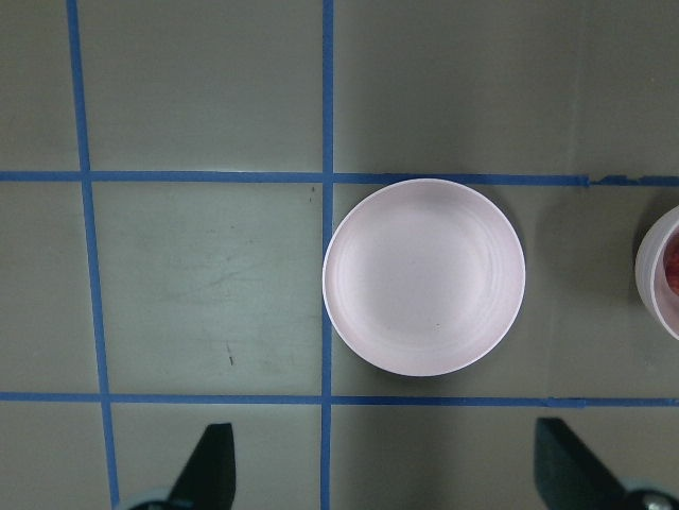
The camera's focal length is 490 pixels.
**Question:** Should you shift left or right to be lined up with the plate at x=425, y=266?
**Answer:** right

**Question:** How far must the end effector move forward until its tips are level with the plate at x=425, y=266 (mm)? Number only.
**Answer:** 346

